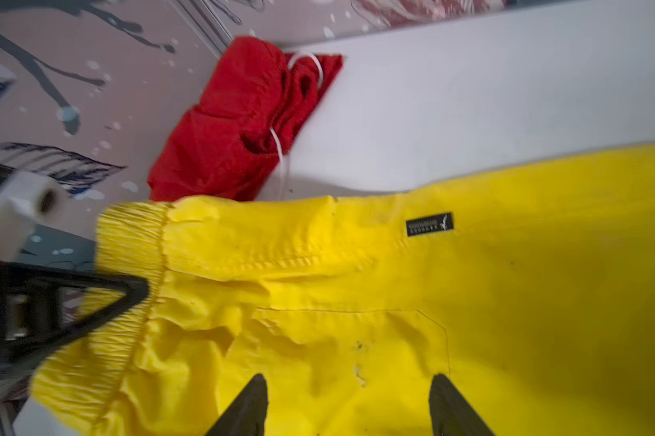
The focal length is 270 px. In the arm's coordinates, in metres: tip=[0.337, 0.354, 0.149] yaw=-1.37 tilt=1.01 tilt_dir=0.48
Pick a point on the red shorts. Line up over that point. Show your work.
Red shorts: at (234, 128)
Spot straight below the gripper: (414, 386)
Gap right in the picture ≈ -0.208 m
Gap up in the picture ≈ 0.300 m
Picture right, in the arm's axes = (cos(yaw), sin(yaw)) = (cos(-1.37), sin(-1.37)) = (0.199, -0.980)
Picture up, in the arm's axes = (-sin(yaw), cos(yaw)) = (0.980, 0.199)
Move = gap right · picture right + gap up · picture up = -0.208 · (0.199, -0.980) + 0.300 · (0.980, 0.199) = (0.253, 0.264) m
Target = tip + move = (0.337, 0.354) + (0.253, 0.264) = (0.590, 0.618) m
Distance to move = √(0.253² + 0.264²) = 0.366 m
Lined up already (within 0.02 m)? 0.366 ≥ 0.02, so no
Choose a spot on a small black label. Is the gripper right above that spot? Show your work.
Small black label: at (429, 224)
Spot straight below the gripper: (414, 386)
Gap right in the picture ≈ 0.028 m
Gap up in the picture ≈ 0.116 m
Picture right, in the arm's axes = (cos(yaw), sin(yaw)) = (cos(-1.37), sin(-1.37)) = (0.199, -0.980)
Picture up, in the arm's axes = (-sin(yaw), cos(yaw)) = (0.980, 0.199)
Move = gap right · picture right + gap up · picture up = 0.028 · (0.199, -0.980) + 0.116 · (0.980, 0.199) = (0.119, -0.004) m
Target = tip + move = (0.337, 0.354) + (0.119, -0.004) = (0.456, 0.350) m
Distance to move = √(0.119² + (-0.004)²) = 0.119 m
Lined up (within 0.02 m)? 0.119 ≥ 0.02, so no
